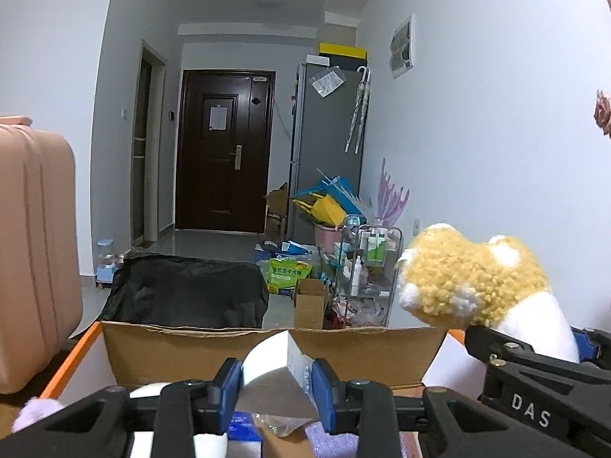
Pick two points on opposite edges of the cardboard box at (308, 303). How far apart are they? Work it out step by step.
Physical span ≈ 17.8 cm
Edges: (294, 303), (326, 304)
Span in the image = √((326 − 294)² + (304 − 303)²) = 32 px
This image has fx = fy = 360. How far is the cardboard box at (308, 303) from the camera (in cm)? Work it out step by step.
Distance = focal length × physical span / span in the image = 360 × 17.8 / 32 = 200.2 cm
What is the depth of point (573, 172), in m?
0.612
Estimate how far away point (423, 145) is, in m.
1.530
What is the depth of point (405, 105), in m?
1.735
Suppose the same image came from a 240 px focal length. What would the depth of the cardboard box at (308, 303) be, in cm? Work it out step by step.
Distance = focal length × physical span / span in the image = 240 × 17.8 / 32 = 133.5 cm
